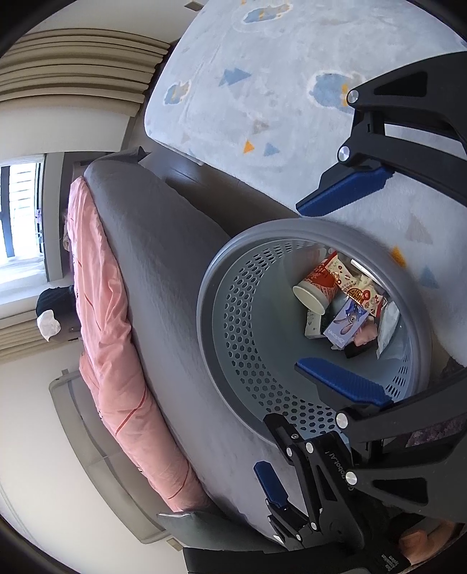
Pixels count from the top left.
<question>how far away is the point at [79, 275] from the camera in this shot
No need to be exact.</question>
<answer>21 inches.</answer>
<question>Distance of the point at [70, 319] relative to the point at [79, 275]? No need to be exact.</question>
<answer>54 inches.</answer>
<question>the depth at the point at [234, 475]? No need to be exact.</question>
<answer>12 inches.</answer>
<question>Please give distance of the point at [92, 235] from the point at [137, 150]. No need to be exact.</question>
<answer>23 inches.</answer>
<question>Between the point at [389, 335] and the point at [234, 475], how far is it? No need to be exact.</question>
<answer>15 inches.</answer>
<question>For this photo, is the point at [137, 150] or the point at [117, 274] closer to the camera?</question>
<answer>The point at [117, 274].</answer>
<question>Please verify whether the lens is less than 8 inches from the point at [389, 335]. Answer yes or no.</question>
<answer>No.</answer>
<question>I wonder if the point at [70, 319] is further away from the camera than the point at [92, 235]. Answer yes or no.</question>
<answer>Yes.</answer>
